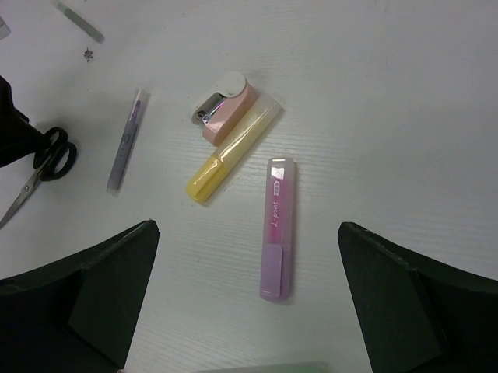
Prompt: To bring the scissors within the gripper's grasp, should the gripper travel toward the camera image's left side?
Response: Yes.

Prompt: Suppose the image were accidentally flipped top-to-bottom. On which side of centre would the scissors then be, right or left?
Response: Left.

